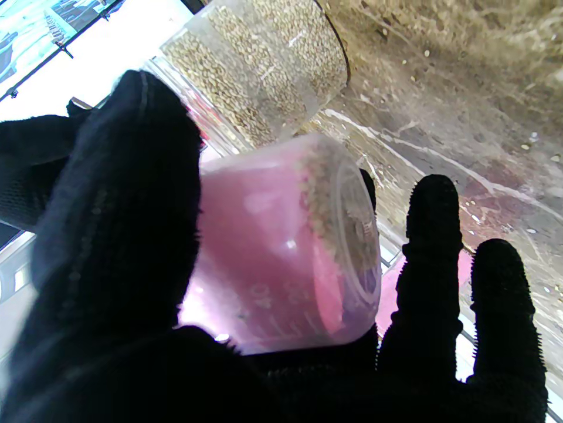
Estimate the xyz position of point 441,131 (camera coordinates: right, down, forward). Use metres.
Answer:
(0.083, -0.042, 0.158)

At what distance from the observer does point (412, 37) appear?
12.6cm

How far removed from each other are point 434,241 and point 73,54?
83.92 inches

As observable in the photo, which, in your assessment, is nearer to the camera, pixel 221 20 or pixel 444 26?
pixel 444 26

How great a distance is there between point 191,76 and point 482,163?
146 millimetres

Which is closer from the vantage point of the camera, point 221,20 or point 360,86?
point 221,20

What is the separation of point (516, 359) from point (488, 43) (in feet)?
0.352

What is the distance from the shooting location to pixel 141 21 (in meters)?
1.737

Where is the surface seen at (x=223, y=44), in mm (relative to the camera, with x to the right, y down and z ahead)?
(-26, -76, 153)

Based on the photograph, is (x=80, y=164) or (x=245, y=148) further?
(x=245, y=148)

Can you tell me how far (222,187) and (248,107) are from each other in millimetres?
82

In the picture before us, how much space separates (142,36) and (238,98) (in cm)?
190.5

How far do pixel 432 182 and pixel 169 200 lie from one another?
0.305 ft

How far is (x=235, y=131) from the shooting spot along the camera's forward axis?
16.3 centimetres

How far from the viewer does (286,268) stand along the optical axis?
84 millimetres

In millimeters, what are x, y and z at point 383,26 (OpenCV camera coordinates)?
(44, -80, 136)

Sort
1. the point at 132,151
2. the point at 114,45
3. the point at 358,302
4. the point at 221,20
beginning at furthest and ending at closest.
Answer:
the point at 114,45 → the point at 221,20 → the point at 358,302 → the point at 132,151

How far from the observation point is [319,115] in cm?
28.8

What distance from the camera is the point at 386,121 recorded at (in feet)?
0.655

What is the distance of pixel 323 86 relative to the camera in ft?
0.554

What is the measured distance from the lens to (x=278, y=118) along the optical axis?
6.55 inches

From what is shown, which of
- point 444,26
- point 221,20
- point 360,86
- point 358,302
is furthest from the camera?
point 360,86

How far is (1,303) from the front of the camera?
2.951ft
